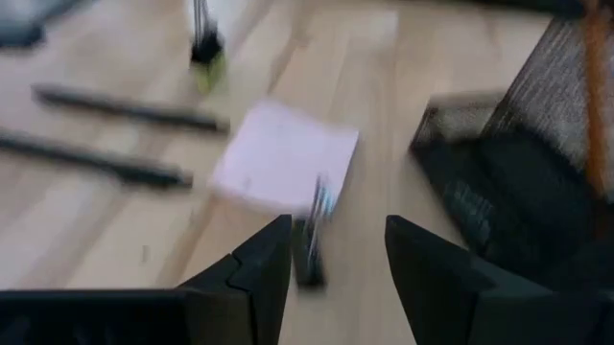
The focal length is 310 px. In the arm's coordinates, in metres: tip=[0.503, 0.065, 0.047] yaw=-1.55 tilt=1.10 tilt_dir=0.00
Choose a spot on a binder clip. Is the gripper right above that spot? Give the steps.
Binder clip: pixel (308, 224)
Spot straight below the gripper: (326, 285)
Gap right in the picture ≈ -0.008 m
Gap up in the picture ≈ 0.027 m
Picture right, in the arm's axes = (cos(yaw), sin(yaw)) = (cos(-1.55), sin(-1.55)) = (0.021, -1.000)
Picture up, in the arm's axes = (-sin(yaw), cos(yaw)) = (1.000, 0.021)
Move = gap right * picture right + gap up * picture up = -0.008 * (0.021, -1.000) + 0.027 * (1.000, 0.021) = (0.027, 0.009) m
Target = tip + move = (0.503, 0.065) + (0.027, 0.009) = (0.530, 0.074) m
Distance to move = sqrt(0.027^2 + 0.009^2) = 0.028 m
Lined up (within 0.02 m)? 0.028 >= 0.02, so no
